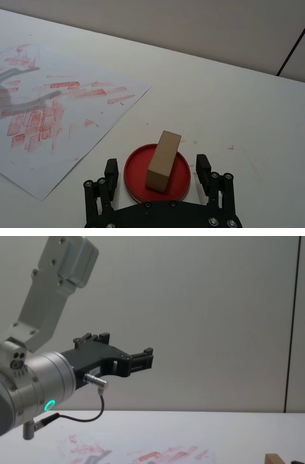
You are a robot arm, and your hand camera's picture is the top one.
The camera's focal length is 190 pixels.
**Question:** How much is the width of the stamp at [163, 160]? Roughly is fine. Reply in plain English.
**Answer:** The stamp at [163, 160] has a width of 2 centimetres.

**Question:** In terms of depth, which comes first from the camera: the paper at [71, 109] or the stamp at [163, 160]? Reply in plain English.
**Answer:** Comparing the paper at [71, 109] and the stamp at [163, 160], the smaller distance from the camera belongs to the stamp.

**Question:** Tell me the distance between the camera and the table at [228, 109]. Roughly is fine. Reply in plain English.
**Answer:** The scene depth at the table at [228, 109] is 27 centimetres.

**Question:** What's the real length of the stamp at [163, 160], longest dimension? Roughly is fine. Reply in plain English.
**Answer:** The length of the stamp at [163, 160] is about 5 centimetres.

